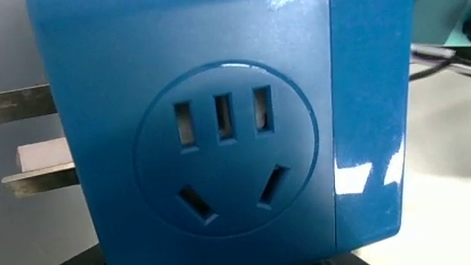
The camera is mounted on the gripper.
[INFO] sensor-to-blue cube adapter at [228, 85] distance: 7.1 centimetres
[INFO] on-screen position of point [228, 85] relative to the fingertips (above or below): above
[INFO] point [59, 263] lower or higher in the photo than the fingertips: lower
